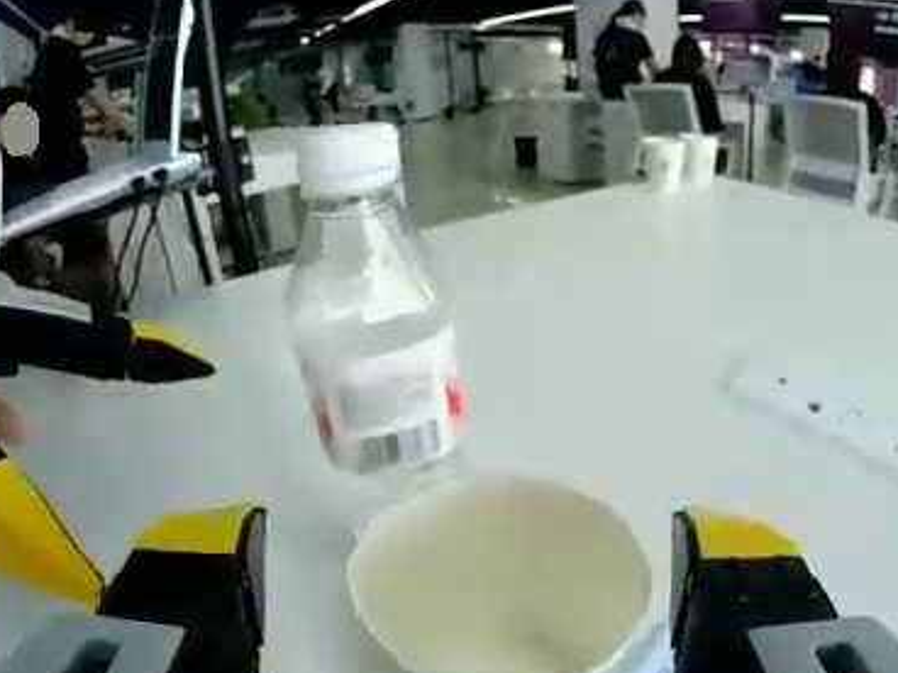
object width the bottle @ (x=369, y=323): 1.9 inches
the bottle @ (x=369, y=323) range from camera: 6.1 inches
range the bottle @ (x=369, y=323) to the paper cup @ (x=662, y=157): 29.2 inches
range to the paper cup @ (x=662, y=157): 30.2 inches
